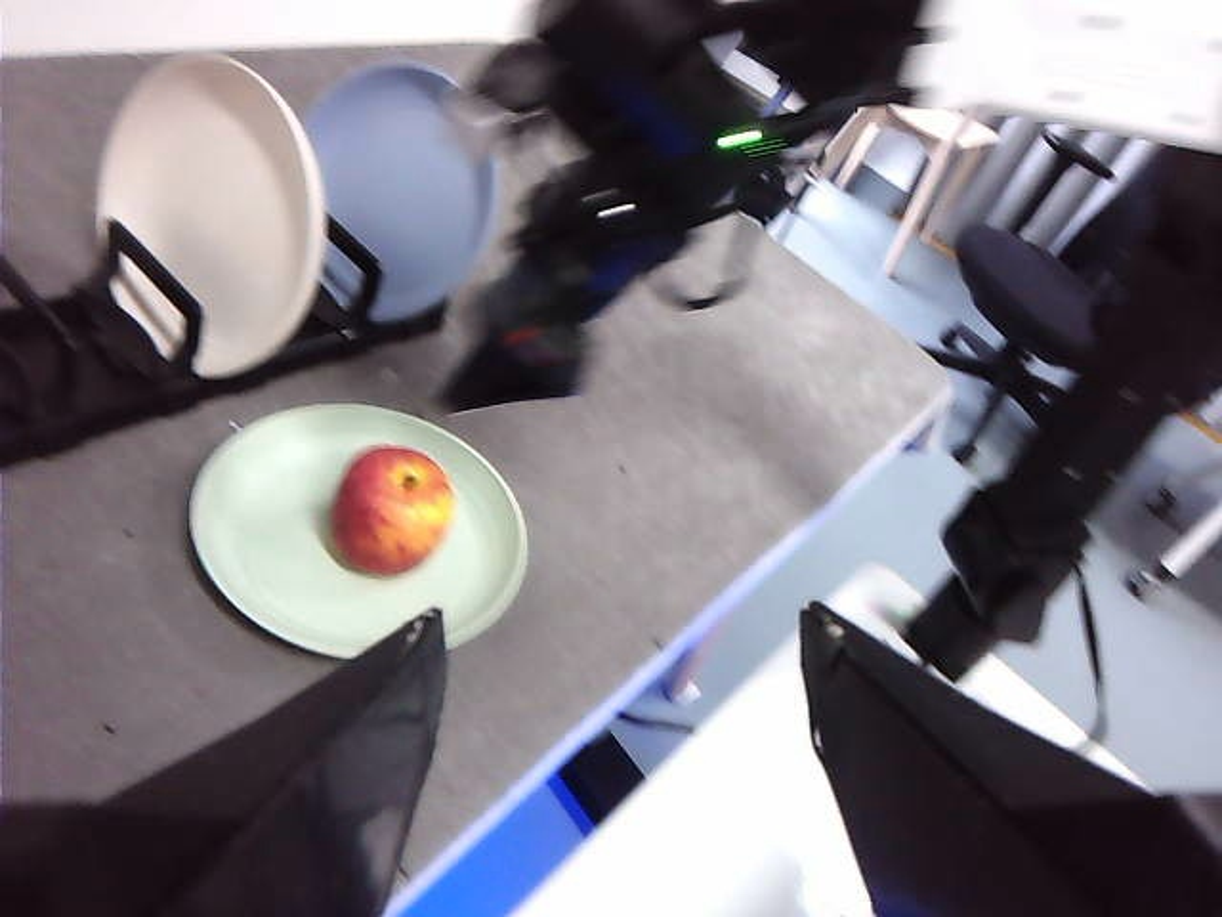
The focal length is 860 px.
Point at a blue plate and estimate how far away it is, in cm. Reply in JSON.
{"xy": [403, 182], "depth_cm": 69.0}
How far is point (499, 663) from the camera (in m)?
0.540
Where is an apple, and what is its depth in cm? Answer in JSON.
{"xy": [396, 509], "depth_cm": 51.7}
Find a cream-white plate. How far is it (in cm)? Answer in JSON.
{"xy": [212, 182], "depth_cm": 59.1}
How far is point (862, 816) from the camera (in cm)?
10.9
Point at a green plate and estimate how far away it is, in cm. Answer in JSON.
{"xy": [251, 554], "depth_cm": 52.2}
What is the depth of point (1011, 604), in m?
0.605
